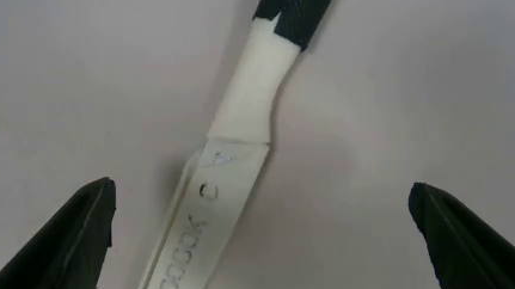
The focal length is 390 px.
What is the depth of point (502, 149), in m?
0.150
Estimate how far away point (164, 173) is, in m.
0.150
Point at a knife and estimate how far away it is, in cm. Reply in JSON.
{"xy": [220, 172], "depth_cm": 14.9}
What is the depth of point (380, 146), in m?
0.150
